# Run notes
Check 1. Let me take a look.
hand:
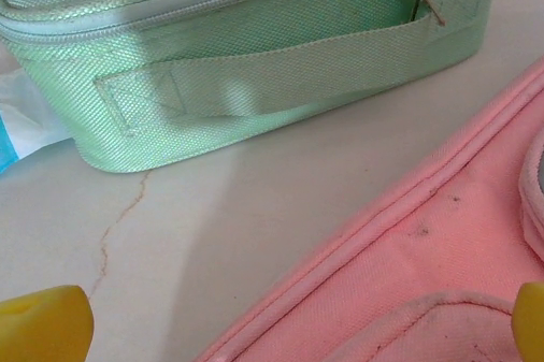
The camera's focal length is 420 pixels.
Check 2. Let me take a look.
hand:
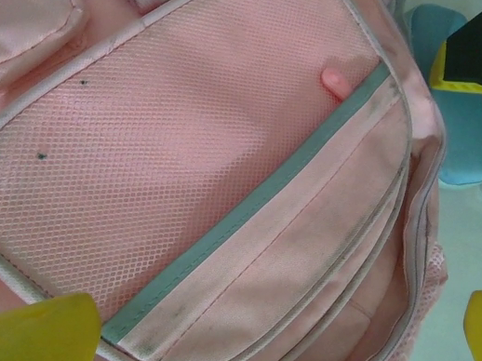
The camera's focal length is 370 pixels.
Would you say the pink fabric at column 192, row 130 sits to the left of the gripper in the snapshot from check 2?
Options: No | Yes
Yes
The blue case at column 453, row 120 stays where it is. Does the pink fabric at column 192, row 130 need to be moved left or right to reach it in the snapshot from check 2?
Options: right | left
right
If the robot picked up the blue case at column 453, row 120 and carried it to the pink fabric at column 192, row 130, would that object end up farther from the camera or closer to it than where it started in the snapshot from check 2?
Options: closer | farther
closer
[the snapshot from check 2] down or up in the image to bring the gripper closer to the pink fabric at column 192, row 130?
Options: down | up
up
